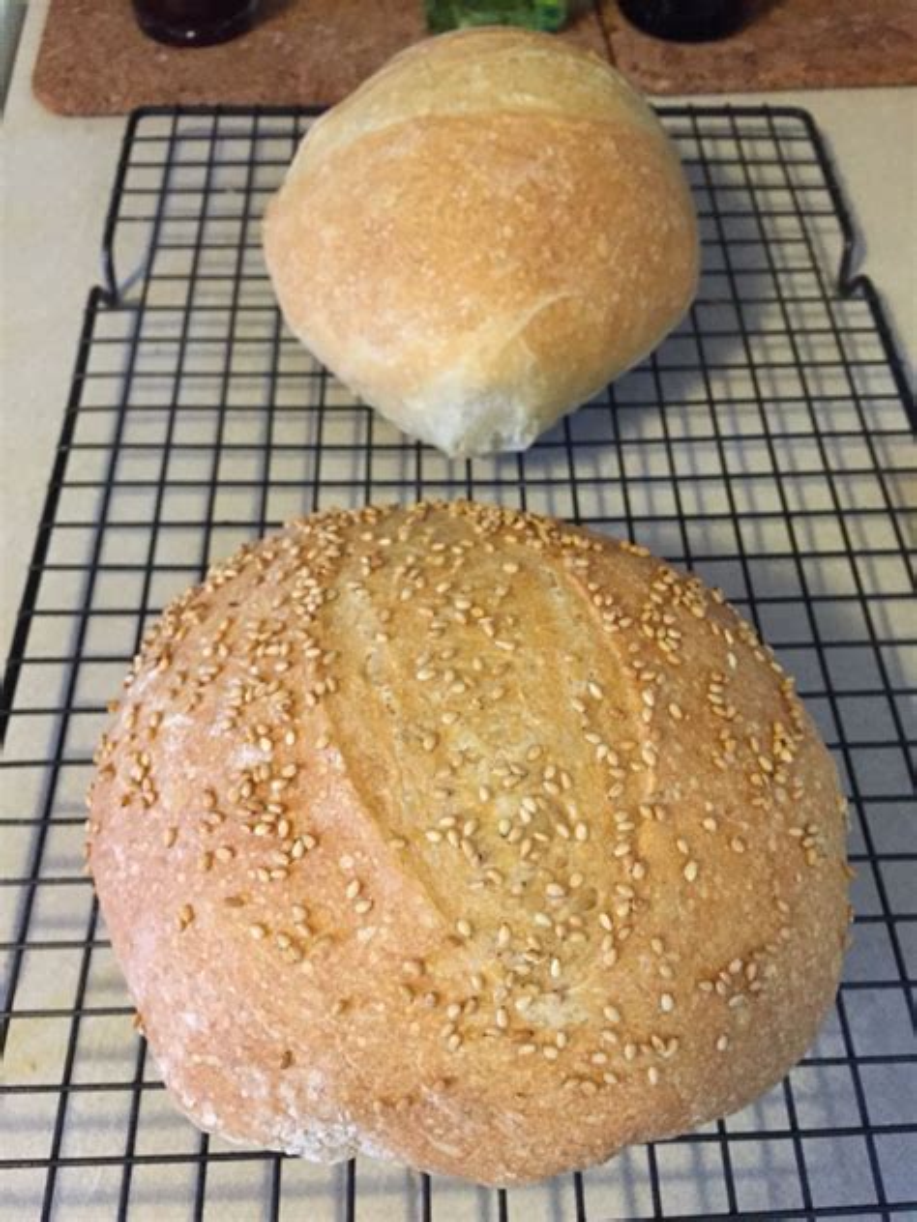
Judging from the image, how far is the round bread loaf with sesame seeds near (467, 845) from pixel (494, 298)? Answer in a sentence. It comes to 215 millimeters.
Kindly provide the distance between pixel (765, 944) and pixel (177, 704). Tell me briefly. About 165 millimeters.
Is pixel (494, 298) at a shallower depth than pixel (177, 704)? No.
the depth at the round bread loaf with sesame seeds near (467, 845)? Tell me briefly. Estimated at 437 millimeters.
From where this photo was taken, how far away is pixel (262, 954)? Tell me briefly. Estimated at 437 millimeters.
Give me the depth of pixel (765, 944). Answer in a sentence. The depth is 449 millimeters.
